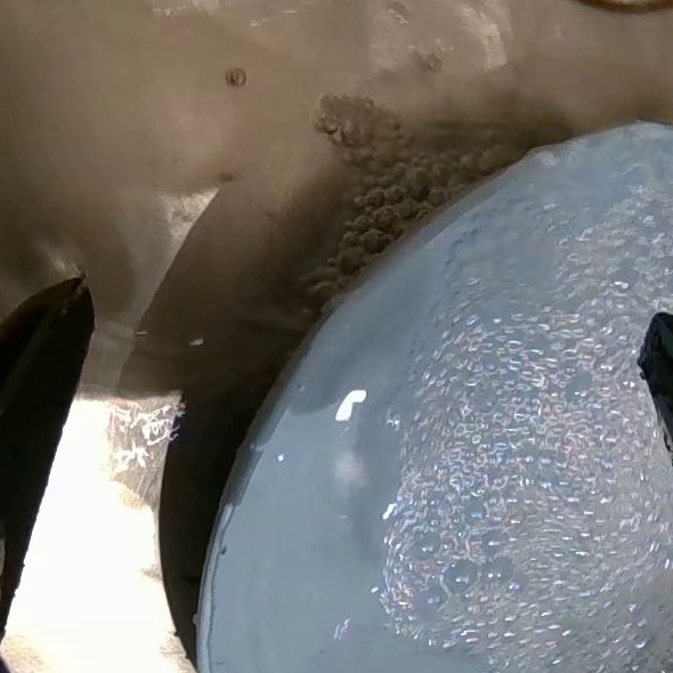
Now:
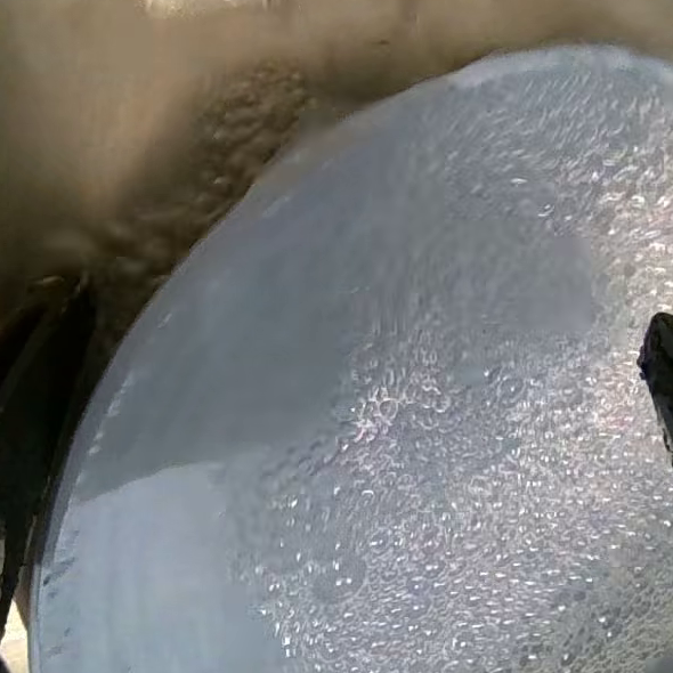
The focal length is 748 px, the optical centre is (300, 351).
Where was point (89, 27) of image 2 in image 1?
[289, 78]
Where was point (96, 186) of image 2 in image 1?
[279, 209]
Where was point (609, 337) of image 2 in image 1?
out of view
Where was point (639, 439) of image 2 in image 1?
out of view
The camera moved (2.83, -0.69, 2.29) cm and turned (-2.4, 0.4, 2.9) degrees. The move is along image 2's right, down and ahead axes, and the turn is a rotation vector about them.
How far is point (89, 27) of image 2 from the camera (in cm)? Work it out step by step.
Match in image 1: (289, 78)
Lens distortion: small
Without the rotation = (289, 78) rotated by (2.4, -0.4, -2.9) degrees = (269, 43)
Parallax in x = 269 − 89 = 180 px
Pixels from centre = 269 − 300 = -31 px
Depth = (focal length × move right − pixels from centre × move ahead) ÷ parallax = (748 × 2.83 − (-31) × 2.29) ÷ 180 = (2116.84 − (-70.99)) ÷ 180 = 2187.83 ÷ 180 = 12.2 cm
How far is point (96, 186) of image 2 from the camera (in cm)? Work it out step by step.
Match in image 1: (279, 209)
Lens distortion: small
Without the rotation = (279, 209) rotated by (2.4, -0.4, -2.9) degrees = (266, 178)
Parallax in x = 266 − 96 = 170 px
Pixels from centre = 266 − 300 = -34 px
Depth = (focal length × move right − pixels from centre × move ahead) ÷ parallax = (748 × 2.83 − (-34) × 2.29) ÷ 170 = (2116.84 − (-77.86)) ÷ 170 = 2194.7 ÷ 170 = 12.9 cm
